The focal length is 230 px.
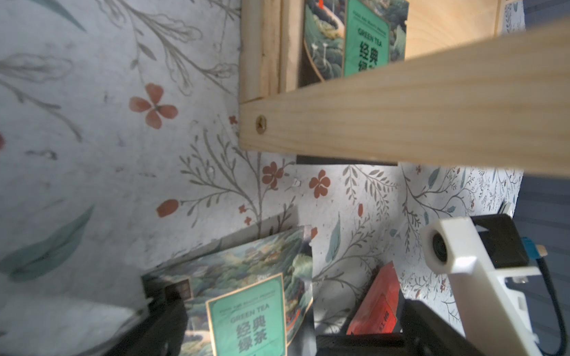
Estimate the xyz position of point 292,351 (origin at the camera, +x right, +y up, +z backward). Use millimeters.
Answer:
(5, -97, -136)

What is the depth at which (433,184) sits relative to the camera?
0.241m

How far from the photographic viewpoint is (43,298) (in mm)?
73

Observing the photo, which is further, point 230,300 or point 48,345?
point 230,300

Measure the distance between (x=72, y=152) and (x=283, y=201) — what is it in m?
0.086

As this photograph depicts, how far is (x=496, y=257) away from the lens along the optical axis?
0.138m

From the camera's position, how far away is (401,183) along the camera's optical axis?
0.200m

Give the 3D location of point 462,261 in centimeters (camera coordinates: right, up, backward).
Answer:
(11.1, -4.9, -13.9)

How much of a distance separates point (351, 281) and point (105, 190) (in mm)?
159

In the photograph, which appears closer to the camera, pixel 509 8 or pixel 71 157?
pixel 71 157

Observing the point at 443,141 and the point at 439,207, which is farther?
the point at 439,207

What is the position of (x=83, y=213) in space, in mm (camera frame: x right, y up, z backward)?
(-66, -11, -77)

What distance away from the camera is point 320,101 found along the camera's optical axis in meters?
0.066

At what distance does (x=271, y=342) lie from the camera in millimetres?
126

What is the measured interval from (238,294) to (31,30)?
114 millimetres

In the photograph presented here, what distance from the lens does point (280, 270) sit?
126mm

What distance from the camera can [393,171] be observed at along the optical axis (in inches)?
7.48

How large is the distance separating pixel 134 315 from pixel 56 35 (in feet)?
0.298

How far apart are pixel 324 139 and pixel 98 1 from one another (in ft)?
0.266

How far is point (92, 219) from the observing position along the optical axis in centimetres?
7.8

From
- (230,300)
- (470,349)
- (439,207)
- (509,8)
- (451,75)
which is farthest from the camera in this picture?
(509,8)

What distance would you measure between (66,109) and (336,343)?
15.9 cm

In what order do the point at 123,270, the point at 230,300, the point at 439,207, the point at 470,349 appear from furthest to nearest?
the point at 439,207
the point at 230,300
the point at 123,270
the point at 470,349
